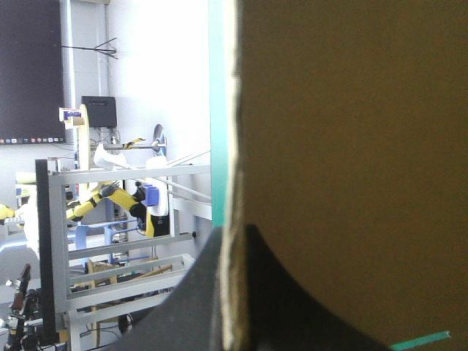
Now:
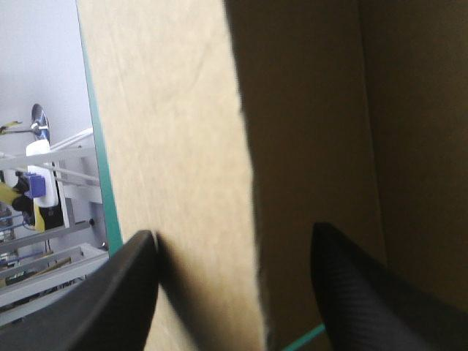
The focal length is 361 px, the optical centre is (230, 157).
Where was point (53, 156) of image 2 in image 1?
[168, 170]
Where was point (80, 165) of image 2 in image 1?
[189, 181]
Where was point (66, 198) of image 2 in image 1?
[175, 210]
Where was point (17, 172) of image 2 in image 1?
[136, 183]
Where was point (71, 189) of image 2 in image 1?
[179, 202]
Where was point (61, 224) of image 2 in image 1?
[168, 233]
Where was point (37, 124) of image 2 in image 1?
[157, 142]
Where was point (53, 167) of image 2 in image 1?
[166, 181]
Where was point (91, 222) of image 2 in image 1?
[193, 234]
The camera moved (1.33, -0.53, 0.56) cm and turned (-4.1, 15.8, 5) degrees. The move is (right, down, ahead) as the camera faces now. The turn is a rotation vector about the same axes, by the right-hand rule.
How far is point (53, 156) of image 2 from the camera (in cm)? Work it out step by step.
Same point in image 1: (168, 170)
Lens distortion: small
With the camera's turn undone = (168, 170) rotated by (4.1, -15.8, -5) degrees = (58, 155)
Shift in x = 58 - 53 = 5 px, too small to triangulate
Estimated depth ≈ 188.1 cm
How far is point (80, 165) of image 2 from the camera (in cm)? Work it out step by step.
Same point in image 1: (189, 181)
Lens distortion: small
With the camera's turn undone = (189, 181) rotated by (4.1, -15.8, -5) degrees = (84, 164)
Shift in x = 84 - 80 = 4 px, too small to triangulate
Estimated depth ≈ 244.0 cm
